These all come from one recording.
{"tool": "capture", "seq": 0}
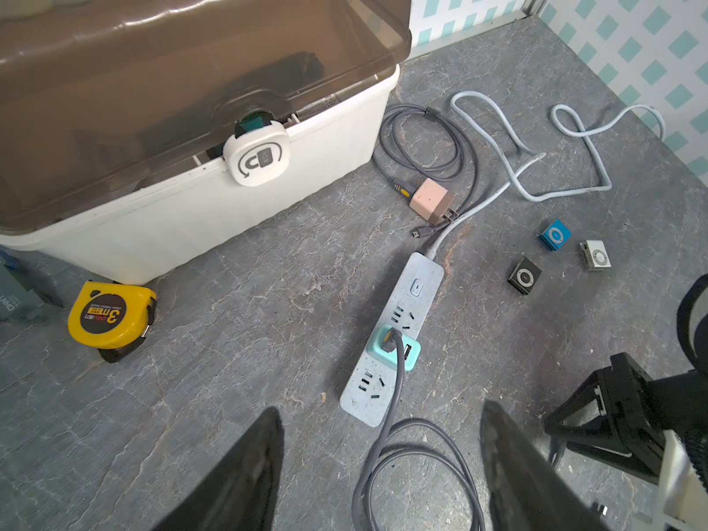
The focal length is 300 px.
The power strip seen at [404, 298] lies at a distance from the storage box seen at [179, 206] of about 22 cm.
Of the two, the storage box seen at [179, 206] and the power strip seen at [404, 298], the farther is the power strip.
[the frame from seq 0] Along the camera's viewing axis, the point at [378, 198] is 39 cm out.
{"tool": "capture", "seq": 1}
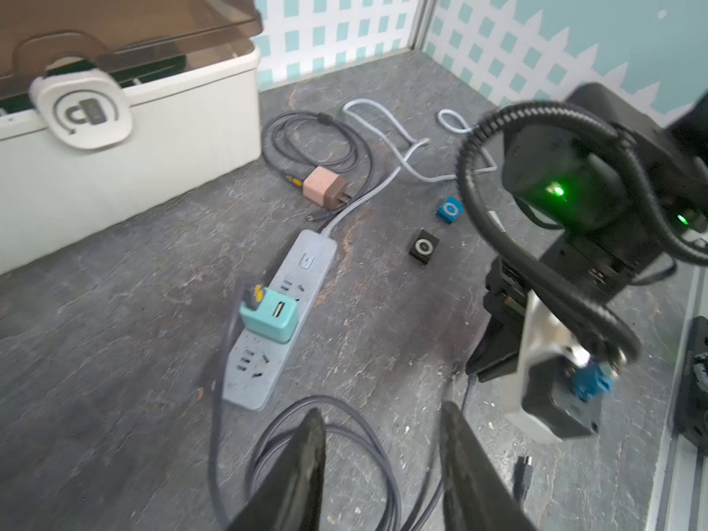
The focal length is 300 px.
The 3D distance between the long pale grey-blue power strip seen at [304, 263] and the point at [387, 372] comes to 14 cm.
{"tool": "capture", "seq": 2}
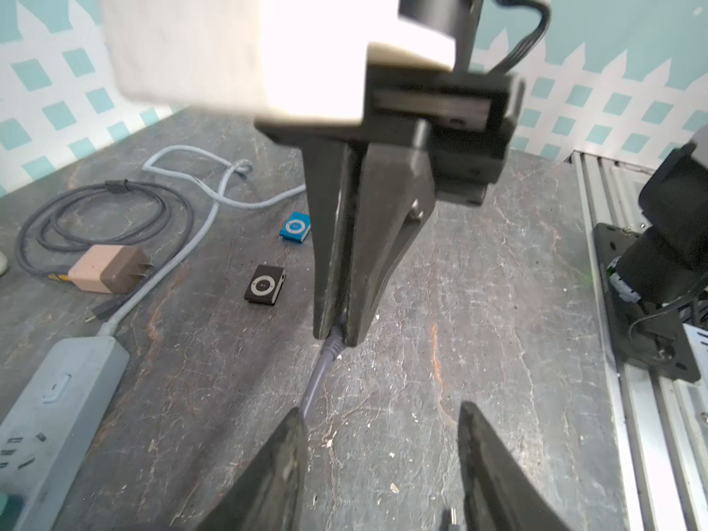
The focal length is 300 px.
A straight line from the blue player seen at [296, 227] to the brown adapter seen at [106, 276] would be 18 cm long.
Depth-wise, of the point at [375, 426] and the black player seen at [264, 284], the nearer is the point at [375, 426].
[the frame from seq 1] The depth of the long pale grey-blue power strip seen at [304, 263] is 32 cm.
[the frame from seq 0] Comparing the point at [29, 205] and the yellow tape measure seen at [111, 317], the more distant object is the yellow tape measure seen at [111, 317].
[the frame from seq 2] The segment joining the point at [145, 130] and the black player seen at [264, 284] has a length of 40 cm.
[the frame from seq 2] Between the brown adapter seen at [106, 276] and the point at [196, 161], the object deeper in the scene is the point at [196, 161].
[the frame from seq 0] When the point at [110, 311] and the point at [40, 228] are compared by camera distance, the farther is the point at [110, 311].
